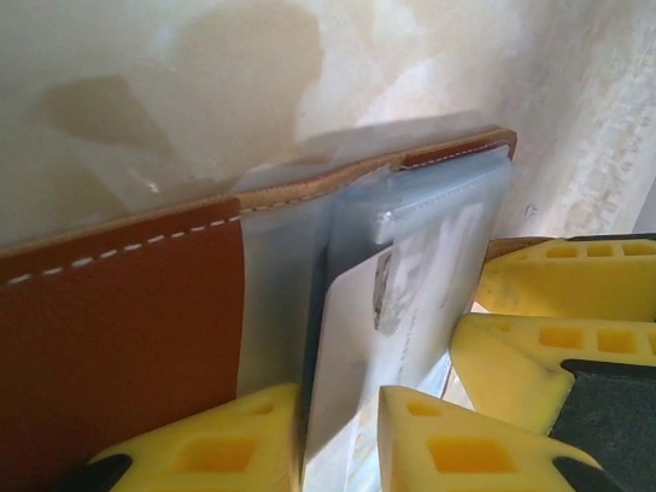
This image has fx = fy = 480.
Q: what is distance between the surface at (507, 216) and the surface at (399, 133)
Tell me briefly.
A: Around 92 millimeters, point to point.
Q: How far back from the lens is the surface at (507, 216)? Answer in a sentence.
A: I'd estimate 172 millimeters.
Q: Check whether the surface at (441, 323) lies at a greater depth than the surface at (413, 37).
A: Yes.
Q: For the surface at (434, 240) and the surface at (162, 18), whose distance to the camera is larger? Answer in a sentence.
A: I think the surface at (434, 240).
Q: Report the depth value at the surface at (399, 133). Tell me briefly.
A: About 97 millimeters.
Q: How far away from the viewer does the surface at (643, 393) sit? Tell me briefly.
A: Roughly 94 millimeters.
